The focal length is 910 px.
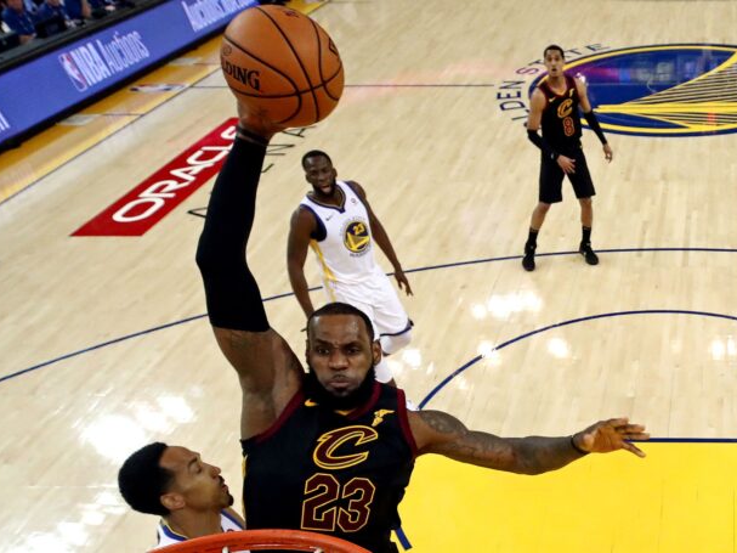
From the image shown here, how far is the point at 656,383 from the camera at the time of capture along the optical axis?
234 inches

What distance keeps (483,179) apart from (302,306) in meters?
4.43

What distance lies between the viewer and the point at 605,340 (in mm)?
6486

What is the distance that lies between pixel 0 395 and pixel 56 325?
1.01m

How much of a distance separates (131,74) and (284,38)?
12144 mm

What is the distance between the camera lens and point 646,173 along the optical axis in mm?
9283

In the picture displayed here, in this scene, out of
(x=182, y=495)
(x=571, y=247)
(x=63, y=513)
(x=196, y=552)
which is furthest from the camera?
(x=571, y=247)

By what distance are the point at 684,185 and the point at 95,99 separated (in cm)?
863

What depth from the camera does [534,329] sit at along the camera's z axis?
670cm

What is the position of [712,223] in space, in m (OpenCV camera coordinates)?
(3.02, -0.47, 8.07)

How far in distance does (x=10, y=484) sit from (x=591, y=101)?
8.53 metres

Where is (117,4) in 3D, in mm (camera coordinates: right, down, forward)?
(-4039, -4371, 14583)

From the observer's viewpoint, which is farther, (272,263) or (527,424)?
(272,263)

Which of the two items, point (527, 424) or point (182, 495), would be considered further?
point (527, 424)

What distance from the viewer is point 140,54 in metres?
14.5

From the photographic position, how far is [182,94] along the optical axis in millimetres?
13635

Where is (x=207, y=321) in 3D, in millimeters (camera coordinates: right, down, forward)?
(-1310, 364, 7374)

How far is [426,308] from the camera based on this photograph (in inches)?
283

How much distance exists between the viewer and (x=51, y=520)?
5.37 metres

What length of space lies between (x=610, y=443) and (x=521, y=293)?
15.4 feet

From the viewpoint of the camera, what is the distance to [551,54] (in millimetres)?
7087

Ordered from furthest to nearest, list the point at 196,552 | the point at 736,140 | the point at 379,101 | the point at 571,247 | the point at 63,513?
the point at 379,101, the point at 736,140, the point at 571,247, the point at 63,513, the point at 196,552
